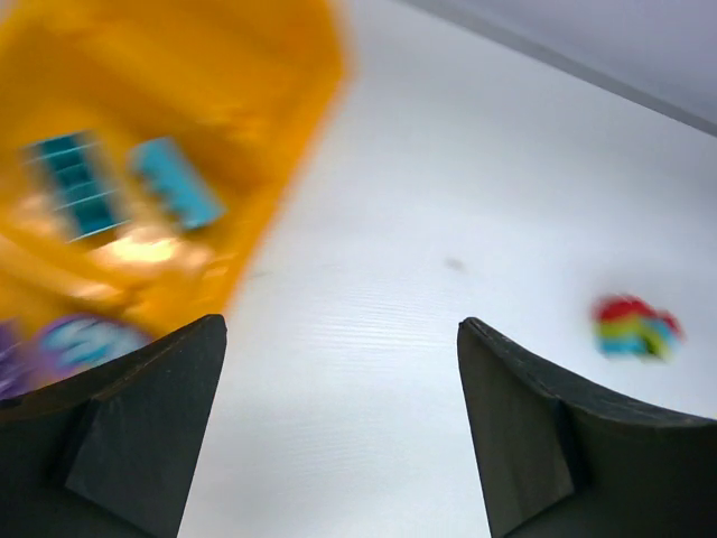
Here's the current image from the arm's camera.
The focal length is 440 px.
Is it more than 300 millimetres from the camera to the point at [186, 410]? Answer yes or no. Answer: No.
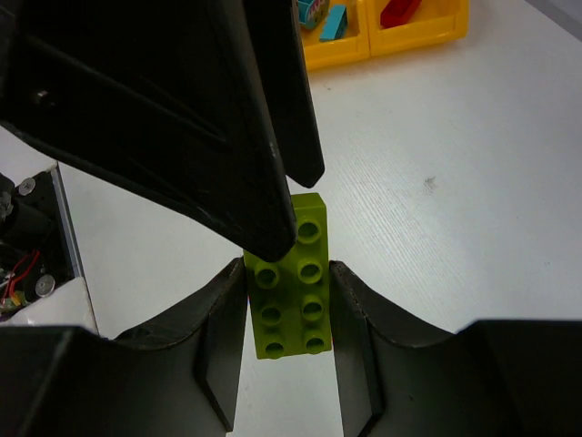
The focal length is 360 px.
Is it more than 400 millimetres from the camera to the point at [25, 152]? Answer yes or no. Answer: Yes.
